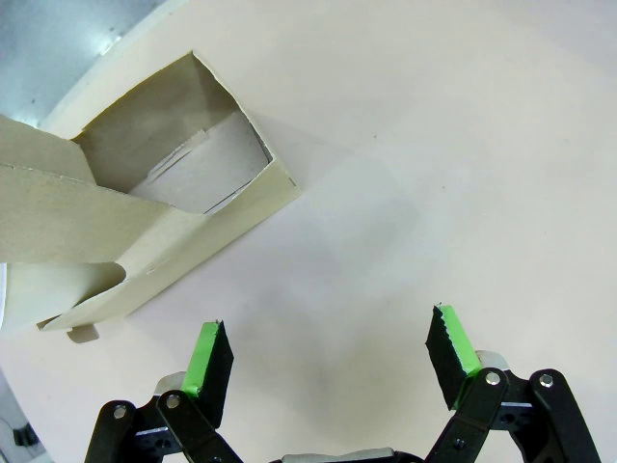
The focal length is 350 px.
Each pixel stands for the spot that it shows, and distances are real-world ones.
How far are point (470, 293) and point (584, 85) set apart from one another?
0.214 meters

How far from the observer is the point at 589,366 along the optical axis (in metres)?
0.204

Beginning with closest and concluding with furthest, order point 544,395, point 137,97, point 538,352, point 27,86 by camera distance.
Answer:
point 544,395
point 137,97
point 538,352
point 27,86

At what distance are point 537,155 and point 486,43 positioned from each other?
101mm

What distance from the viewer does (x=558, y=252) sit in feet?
0.705

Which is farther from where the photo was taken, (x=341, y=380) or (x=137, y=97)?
(x=341, y=380)

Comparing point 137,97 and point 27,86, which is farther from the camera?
point 27,86

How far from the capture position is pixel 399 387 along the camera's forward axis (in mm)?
228

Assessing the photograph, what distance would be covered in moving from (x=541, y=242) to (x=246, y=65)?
0.874 feet

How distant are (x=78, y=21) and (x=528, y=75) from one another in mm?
2193

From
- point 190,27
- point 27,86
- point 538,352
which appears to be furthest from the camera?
point 27,86

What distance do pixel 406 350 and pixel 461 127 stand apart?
0.541 ft

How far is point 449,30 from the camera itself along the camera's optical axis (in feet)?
0.769

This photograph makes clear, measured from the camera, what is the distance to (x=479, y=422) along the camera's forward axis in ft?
0.235

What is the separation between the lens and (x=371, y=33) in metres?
0.244

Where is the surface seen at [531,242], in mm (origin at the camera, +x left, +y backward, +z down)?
(-163, -219, 4)

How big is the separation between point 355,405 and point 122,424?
0.187 meters

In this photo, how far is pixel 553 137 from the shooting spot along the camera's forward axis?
8.62 inches

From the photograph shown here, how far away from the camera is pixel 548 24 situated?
0.724 feet

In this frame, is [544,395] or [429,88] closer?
[544,395]

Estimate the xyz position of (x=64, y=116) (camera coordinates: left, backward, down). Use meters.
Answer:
(0.250, -0.281, -0.123)

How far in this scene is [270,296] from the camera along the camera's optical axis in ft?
0.803

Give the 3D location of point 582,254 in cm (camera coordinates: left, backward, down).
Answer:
(-21.2, -21.1, 1.4)
